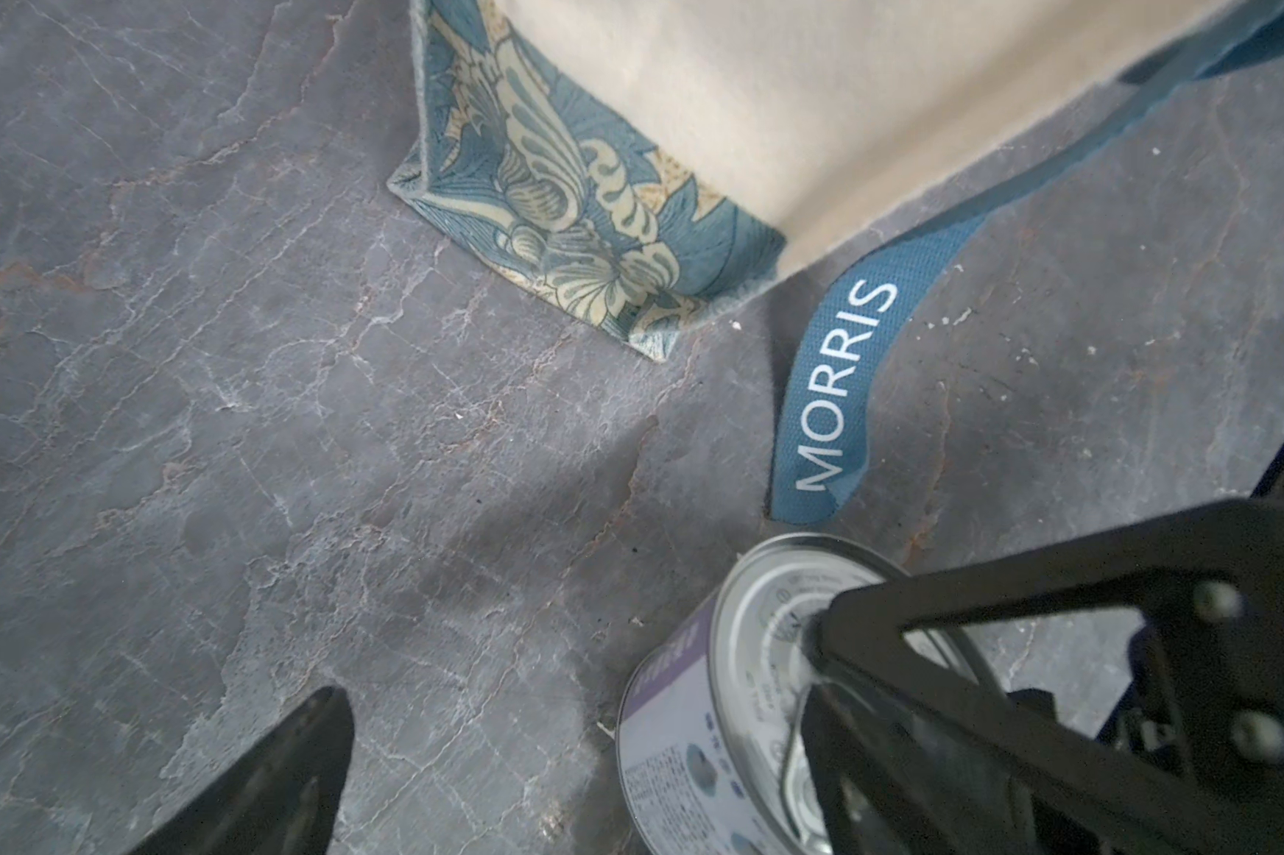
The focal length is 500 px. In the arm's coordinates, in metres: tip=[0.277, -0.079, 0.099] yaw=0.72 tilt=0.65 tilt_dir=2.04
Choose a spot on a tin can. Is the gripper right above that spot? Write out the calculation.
Tin can: pixel (715, 773)
Where the gripper would land: (530, 610)
Error right in the image ≈ 0.036 m
Error up in the image ≈ -0.022 m
Image right, in the arm's axes = (cos(yaw), sin(yaw)) = (cos(0.72), sin(0.72)) = (0.752, 0.659)
Image up, in the arm's axes = (-sin(yaw), cos(yaw)) = (-0.659, 0.752)
Move = error right · image right + error up · image up = 0.036 · (0.752, 0.659) + (-0.022) · (-0.659, 0.752) = (0.042, 0.007) m
New position = tip + move = (0.277, -0.079) + (0.042, 0.007) = (0.319, -0.072) m
Distance to move = √(0.042² + 0.007²) = 0.043 m
Lined up (within 0.02 m)? 0.043 ≥ 0.02, so no
